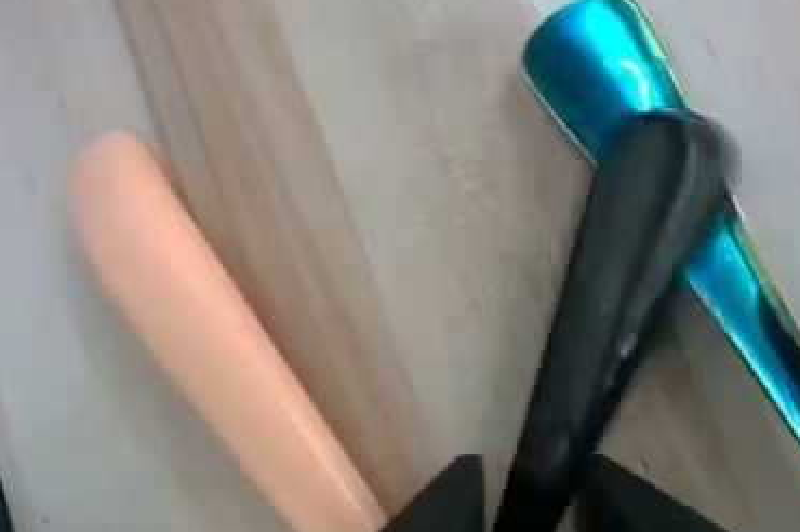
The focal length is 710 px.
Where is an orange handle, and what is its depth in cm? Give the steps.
Position in the image: (212, 357)
Edges: (172, 382), (261, 325)
Apparent span = √((261 − 172)² + (382 − 325)²) = 106 px
Physical span ≈ 1.8 cm
Distance from the camera = focal length × physical span / apparent span = 710 × 1.8 / 106 = 12.1 cm
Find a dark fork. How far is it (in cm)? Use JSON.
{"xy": [608, 312], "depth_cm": 9.6}
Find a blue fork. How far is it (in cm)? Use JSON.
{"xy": [744, 312], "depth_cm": 9.6}
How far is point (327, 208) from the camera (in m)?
0.126
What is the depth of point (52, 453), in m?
0.145
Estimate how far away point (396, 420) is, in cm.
12.0
